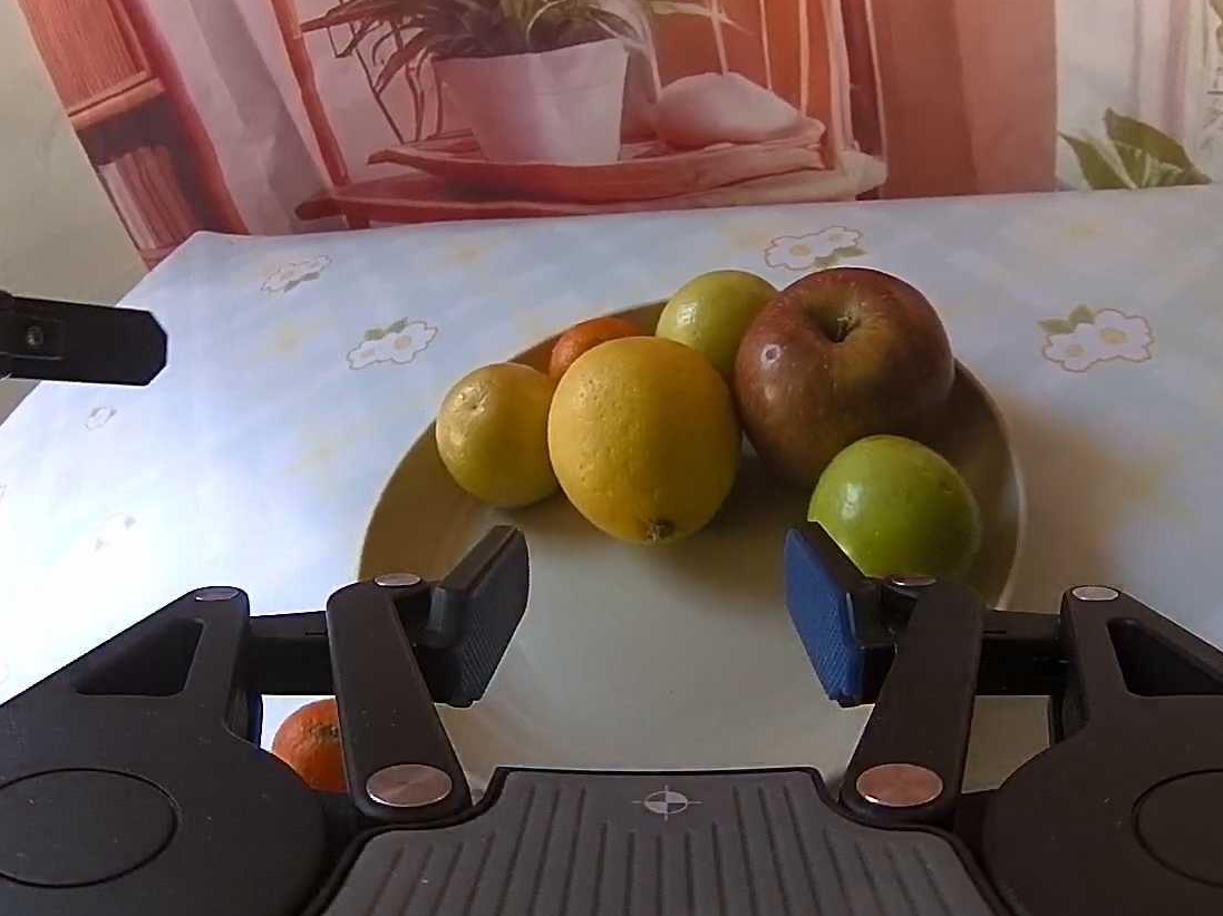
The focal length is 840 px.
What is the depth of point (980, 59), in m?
0.44
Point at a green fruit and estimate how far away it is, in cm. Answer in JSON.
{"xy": [890, 500], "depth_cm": 18.7}
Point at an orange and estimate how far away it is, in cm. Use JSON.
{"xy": [307, 741], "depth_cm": 18.0}
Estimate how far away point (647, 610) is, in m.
0.23
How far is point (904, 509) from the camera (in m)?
0.18
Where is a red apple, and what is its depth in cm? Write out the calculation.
Location: (846, 359)
Endpoints: (740, 412), (941, 323)
Size in pixels = sqrt((941 - 740)^2 + (412 - 323)^2) = 220 px
True size ≈ 6.1 cm
Depth = focal length * true size / size in pixels = 840 * 6.1 / 220 = 23.3 cm
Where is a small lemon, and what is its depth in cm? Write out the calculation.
Location: (493, 415)
Endpoints: (491, 365), (498, 506)
Size in pixels = sqrt((498 - 491)^2 + (506 - 365)^2) = 141 px
True size ≈ 4.5 cm
Depth = focal length * true size / size in pixels = 840 * 4.5 / 141 = 26.8 cm
